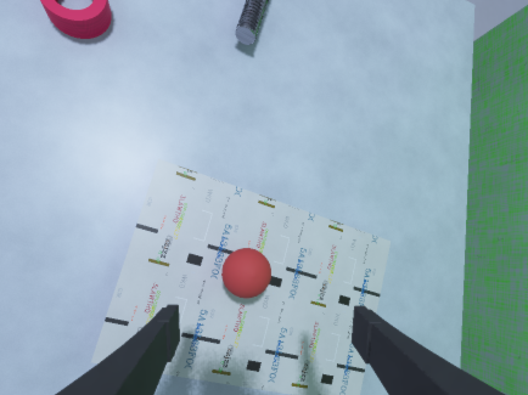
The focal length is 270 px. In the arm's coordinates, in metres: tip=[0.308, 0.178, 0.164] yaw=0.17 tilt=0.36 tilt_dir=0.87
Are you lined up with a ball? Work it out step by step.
Ball: at (246, 272)
Spot straight below the gripper: (225, 292)
Gap right in the picture ≈ 0.007 m
Gap up in the picture ≈ 0.020 m
Picture right, in the arm's axes = (cos(yaw), sin(yaw)) = (cos(0.17), sin(0.17)) = (0.986, 0.169)
Picture up, in the arm's axes = (-sin(yaw), cos(yaw)) = (-0.169, 0.986)
Move = gap right × picture right + gap up × picture up = 0.007 × (0.986, 0.169) + 0.020 × (-0.169, 0.986) = (0.004, 0.021) m
New position = tip + move = (0.308, 0.178) + (0.004, 0.021) = (0.312, 0.199) m
Length of the move = √(0.004² + 0.021²) = 0.021 m
Lined up (within 0.02 m)? 0.021 ≥ 0.02, so no
